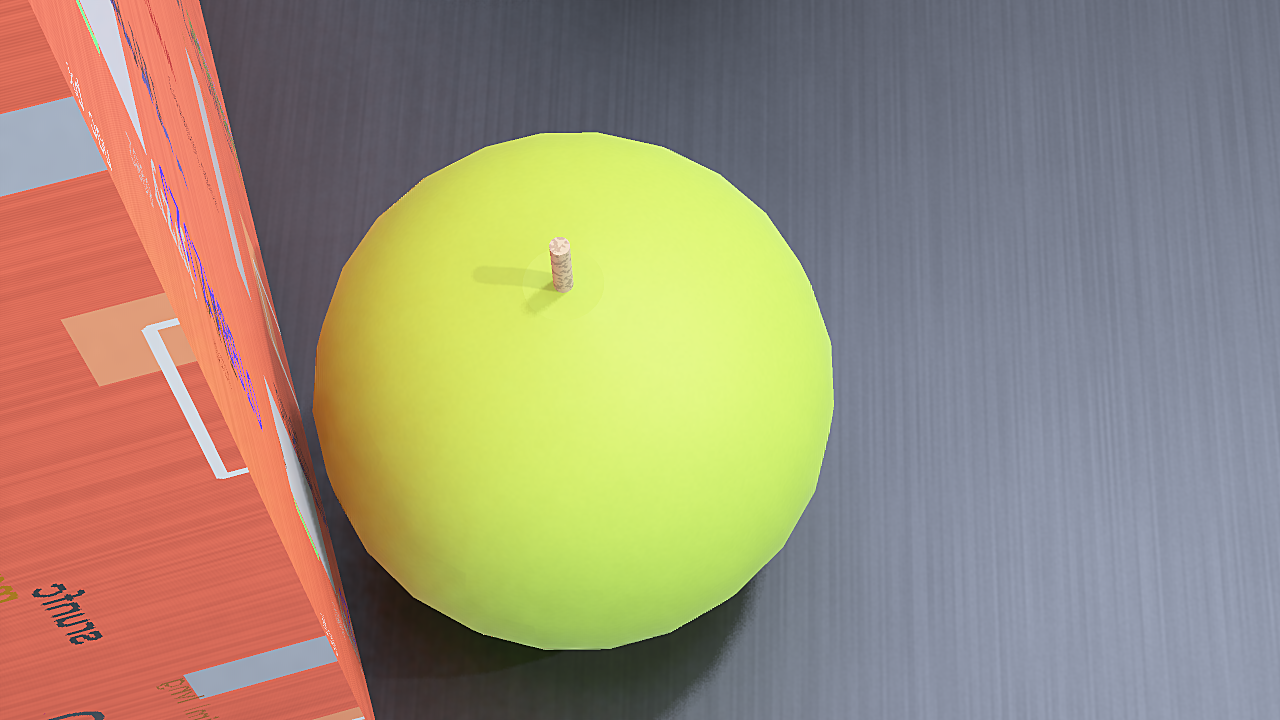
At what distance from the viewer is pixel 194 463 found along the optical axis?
0.212 m

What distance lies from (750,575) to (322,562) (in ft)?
0.187

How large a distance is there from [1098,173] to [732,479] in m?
0.108

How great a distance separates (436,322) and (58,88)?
12.9 cm

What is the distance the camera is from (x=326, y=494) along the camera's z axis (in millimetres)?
338

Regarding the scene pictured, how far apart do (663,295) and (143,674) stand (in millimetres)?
78

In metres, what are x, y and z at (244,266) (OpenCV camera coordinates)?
(-0.053, -0.013, 0.301)

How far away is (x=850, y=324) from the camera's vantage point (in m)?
0.348

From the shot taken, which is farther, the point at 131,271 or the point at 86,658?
the point at 86,658

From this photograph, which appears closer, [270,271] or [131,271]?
[131,271]

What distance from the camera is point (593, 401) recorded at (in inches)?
10.81

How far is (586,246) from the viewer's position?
28.1 cm

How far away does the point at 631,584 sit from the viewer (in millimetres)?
284

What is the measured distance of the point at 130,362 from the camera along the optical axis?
19.1 cm

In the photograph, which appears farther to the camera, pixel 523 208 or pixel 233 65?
pixel 233 65

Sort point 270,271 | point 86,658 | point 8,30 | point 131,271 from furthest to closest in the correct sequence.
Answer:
point 270,271
point 86,658
point 131,271
point 8,30

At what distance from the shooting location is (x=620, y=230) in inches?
11.15

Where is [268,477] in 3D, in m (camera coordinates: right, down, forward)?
(-0.040, 0.013, 0.241)

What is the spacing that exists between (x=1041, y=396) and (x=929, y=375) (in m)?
0.017

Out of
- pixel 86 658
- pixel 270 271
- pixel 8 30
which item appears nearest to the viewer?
pixel 8 30

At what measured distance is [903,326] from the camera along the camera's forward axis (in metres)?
0.348

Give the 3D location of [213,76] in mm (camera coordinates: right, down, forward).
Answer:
(-67, -45, 354)

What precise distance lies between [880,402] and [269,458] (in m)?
0.121
